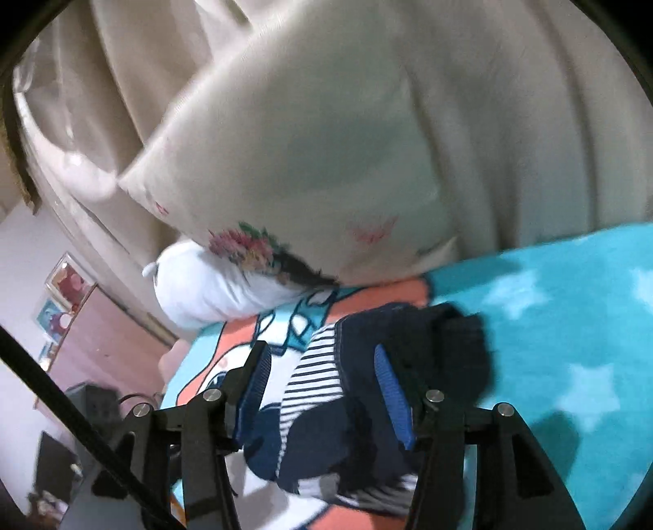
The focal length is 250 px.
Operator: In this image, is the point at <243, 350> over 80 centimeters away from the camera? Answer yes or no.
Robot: No.
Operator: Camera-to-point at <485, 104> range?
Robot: 12.7 centimeters.
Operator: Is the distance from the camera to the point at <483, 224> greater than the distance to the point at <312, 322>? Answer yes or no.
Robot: No.
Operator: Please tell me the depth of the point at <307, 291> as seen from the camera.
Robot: 37.5 centimeters.
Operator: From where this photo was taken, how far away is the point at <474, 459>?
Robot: 11.5 centimeters.
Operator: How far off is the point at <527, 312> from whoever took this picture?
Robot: 15.8 centimeters.
